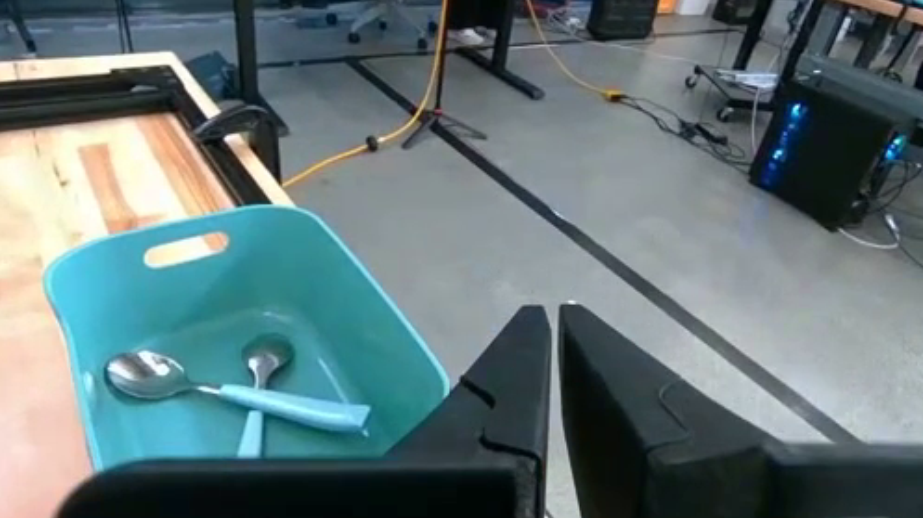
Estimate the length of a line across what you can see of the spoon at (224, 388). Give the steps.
Actual span: about 15.3 cm
Opposite edges: (106, 368), (368, 413)
Span in pixels = sqrt((368 - 106)^2 + (413 - 368)^2) = 266 px
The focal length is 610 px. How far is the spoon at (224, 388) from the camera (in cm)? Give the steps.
Depth = focal length * actual span / span in pixels = 610 * 15.3 / 266 = 35.1 cm
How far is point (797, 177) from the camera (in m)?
2.590
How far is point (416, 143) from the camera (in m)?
2.594
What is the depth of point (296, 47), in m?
3.332
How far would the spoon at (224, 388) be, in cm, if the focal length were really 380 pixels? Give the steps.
Depth = focal length * actual span / span in pixels = 380 * 15.3 / 266 = 21.9 cm
